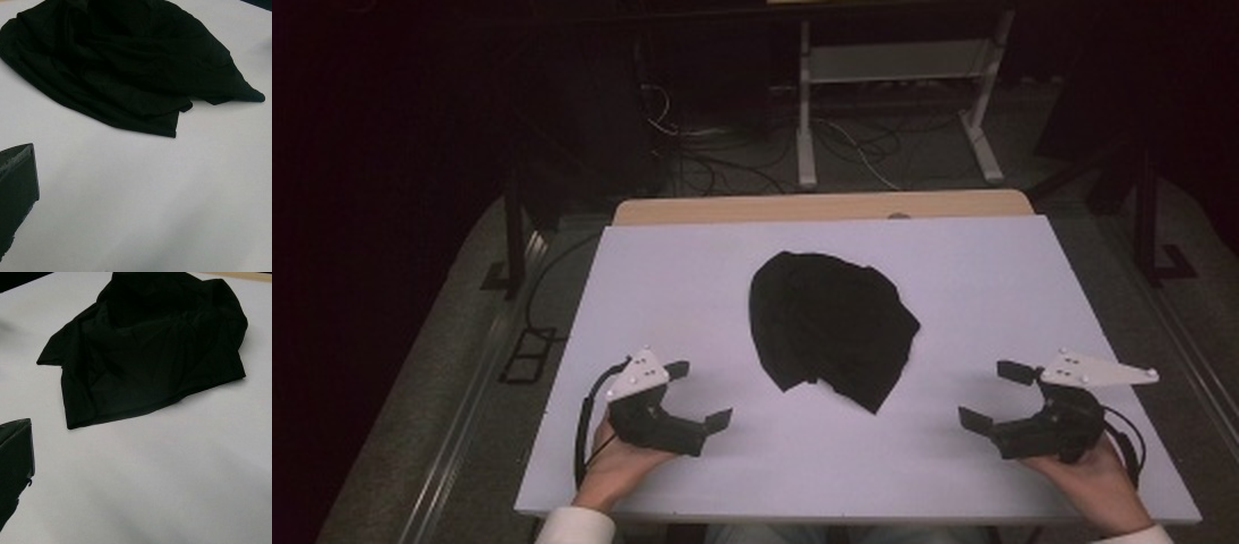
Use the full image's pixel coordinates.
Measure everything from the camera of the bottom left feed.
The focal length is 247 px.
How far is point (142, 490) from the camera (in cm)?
16.4
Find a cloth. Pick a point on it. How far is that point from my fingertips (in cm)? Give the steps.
Where the fingertips would meet: pixel (148, 426), depth ≈ 11.2 cm
Cloth: pixel (150, 345), depth ≈ 22.1 cm
Ahead = object depth − fingertip depth = 22.1 − 11.2 = 10.9 cm
Right of the fingertips ≈ 1.1 cm
Down from the fingertips ≈ -6.5 cm
Total distance = √(ahead² + right² + down²) = √(10.9² + 1.1² + (-6.5)²) = 12.7 cm
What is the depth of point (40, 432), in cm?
21.7
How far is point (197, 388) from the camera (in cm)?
21.9
